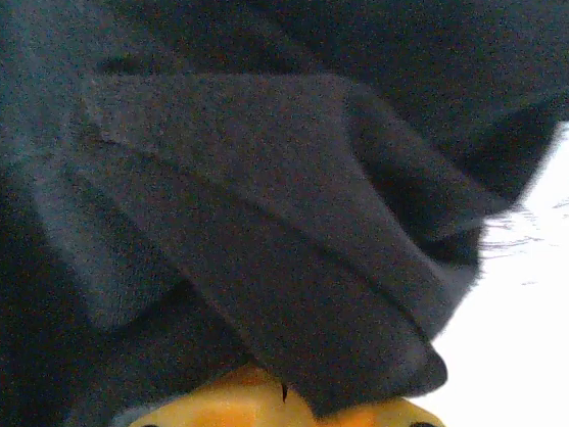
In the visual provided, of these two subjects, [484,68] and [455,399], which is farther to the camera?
[455,399]

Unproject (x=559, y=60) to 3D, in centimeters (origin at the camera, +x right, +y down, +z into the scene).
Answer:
(6.1, -3.4, 9.0)

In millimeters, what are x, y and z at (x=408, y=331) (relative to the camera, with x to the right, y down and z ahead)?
(23, 22, 72)

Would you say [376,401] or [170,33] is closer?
[376,401]

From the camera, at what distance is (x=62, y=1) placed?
90 millimetres

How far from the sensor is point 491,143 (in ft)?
0.316

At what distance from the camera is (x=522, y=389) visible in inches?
4.43

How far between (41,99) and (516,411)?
152mm

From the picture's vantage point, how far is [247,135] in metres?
0.077

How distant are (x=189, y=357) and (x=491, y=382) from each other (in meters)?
0.086

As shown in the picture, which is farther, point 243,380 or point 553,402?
point 553,402

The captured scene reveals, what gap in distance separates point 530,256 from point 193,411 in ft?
0.308

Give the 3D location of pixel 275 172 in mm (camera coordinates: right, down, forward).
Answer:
(-2, -8, 76)

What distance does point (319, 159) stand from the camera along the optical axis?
0.254 feet

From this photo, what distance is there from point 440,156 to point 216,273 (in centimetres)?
5.7

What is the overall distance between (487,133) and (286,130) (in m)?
0.050

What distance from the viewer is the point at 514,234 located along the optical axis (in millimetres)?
106

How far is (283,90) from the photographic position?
81 millimetres

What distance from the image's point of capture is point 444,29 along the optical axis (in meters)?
0.091

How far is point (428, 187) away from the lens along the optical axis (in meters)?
0.090

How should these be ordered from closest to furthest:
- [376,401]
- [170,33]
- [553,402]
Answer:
1. [376,401]
2. [170,33]
3. [553,402]

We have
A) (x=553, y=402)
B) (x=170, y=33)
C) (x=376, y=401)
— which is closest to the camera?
(x=376, y=401)

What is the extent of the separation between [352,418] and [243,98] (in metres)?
0.063
